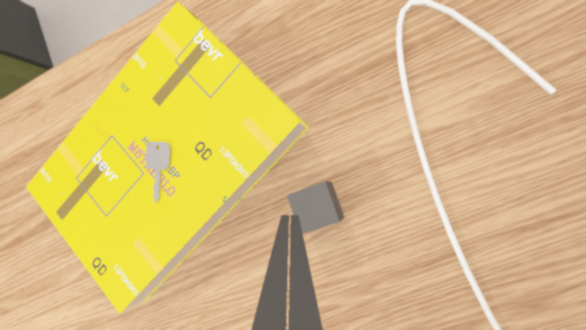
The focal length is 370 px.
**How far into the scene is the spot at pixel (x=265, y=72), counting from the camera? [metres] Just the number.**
0.347

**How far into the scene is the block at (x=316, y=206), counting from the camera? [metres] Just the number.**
0.294

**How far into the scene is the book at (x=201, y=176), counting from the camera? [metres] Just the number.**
0.320

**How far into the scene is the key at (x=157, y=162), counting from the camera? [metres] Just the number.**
0.329

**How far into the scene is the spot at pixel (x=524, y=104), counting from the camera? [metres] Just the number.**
0.290

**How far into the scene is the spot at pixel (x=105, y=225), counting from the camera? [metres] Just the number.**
0.343

